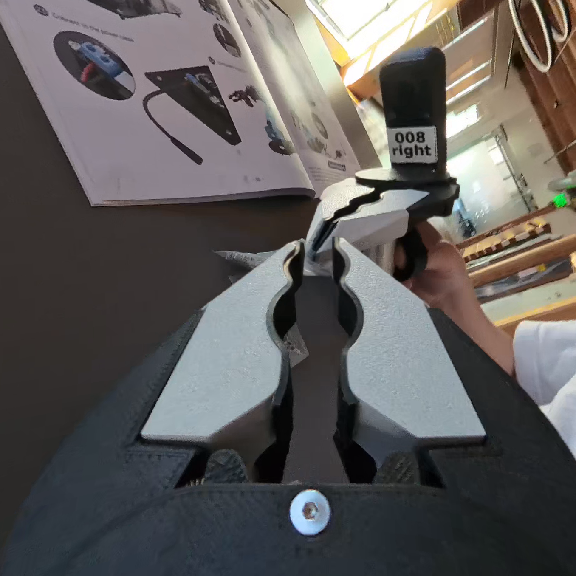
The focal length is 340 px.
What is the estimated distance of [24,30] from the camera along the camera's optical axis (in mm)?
152

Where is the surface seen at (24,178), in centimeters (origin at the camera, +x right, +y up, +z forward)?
(-9.2, 4.0, 13.1)

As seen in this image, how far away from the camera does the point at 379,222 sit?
0.602 ft

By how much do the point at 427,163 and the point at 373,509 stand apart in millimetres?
273

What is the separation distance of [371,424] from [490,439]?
0.072ft

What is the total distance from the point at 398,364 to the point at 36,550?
0.069 m

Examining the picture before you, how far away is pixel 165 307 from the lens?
0.509ft

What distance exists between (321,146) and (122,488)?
1.254 ft

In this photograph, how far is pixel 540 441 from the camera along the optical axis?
60mm

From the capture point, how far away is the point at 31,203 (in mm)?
130

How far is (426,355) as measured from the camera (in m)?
0.078

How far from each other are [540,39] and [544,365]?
648.8 cm

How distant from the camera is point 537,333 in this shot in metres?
0.365

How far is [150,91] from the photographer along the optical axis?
19.1 cm

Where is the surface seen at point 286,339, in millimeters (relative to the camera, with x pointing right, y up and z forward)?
(2, -30, 207)

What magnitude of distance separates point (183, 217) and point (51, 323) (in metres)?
0.082

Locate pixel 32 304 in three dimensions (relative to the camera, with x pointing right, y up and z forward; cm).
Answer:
(-8.0, -0.5, 11.9)

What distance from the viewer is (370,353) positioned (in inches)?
3.16
